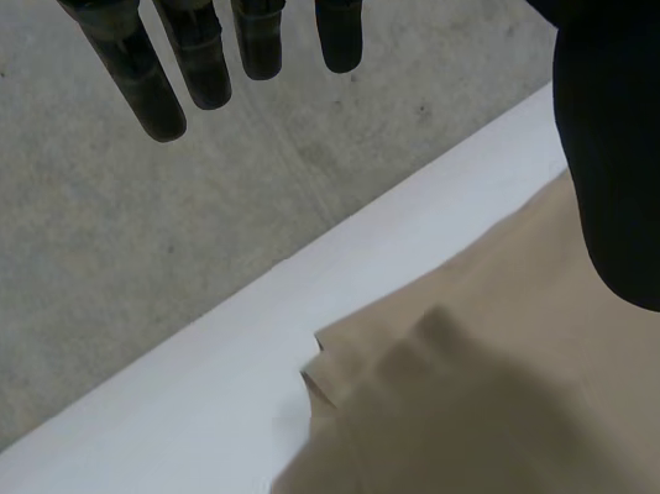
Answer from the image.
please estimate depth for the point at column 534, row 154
603 millimeters
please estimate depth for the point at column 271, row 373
476 millimeters
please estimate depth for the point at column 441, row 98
741 millimeters
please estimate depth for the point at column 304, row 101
680 millimeters
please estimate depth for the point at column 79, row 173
610 millimeters
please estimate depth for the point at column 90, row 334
642 millimeters
